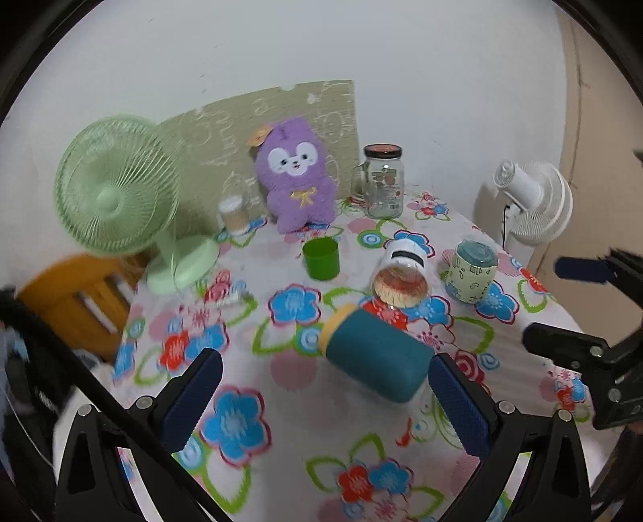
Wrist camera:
Query: What's the depth of the point at (416, 386) in this frame, in centimeters? Digits only.
Result: 19.8
Query: In terms of distance to the camera, which is greater: the point at (173, 109) or the point at (525, 231)?
Result: point at (525, 231)
Query: Work out which of the point at (296, 267) and the point at (342, 334) is closer to the camera.
Result: point at (342, 334)
Query: Along the viewing direction, how far away is the point at (406, 344), in centimeters? Digits only.
Result: 21.9
Query: For this image, determine the depth of the point at (258, 438). Give it in centimeters. Digits only.
Result: 21.2
